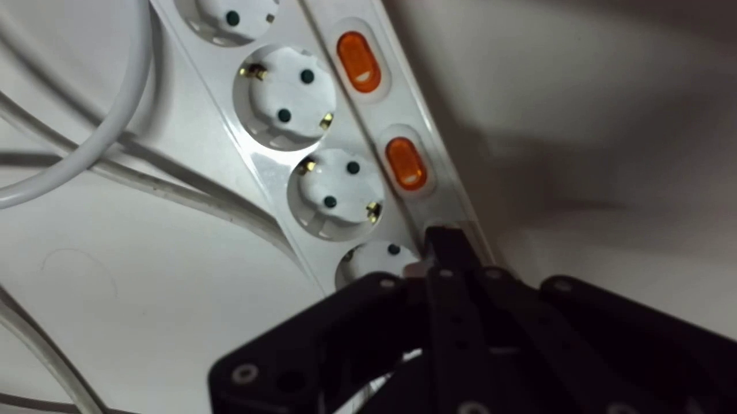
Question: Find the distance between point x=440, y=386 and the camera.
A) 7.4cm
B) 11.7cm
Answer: A)

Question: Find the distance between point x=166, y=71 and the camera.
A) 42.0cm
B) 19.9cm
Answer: B)

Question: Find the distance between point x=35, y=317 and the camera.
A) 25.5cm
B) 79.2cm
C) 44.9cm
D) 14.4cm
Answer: A)

